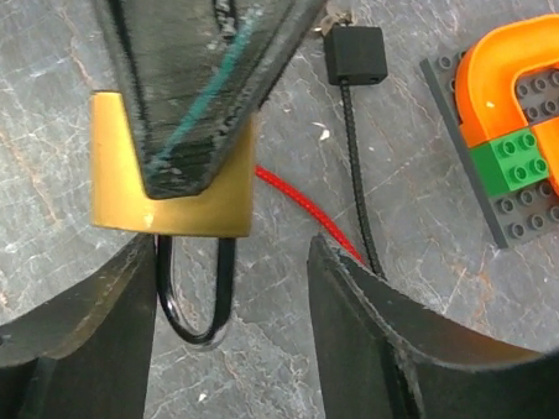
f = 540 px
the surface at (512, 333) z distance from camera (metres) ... 0.33
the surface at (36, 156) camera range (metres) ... 0.26
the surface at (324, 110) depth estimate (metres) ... 0.32
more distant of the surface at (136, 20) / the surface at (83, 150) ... surface at (83, 150)
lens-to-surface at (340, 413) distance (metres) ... 0.11
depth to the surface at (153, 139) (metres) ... 0.11
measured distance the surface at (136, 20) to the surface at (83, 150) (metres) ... 0.19
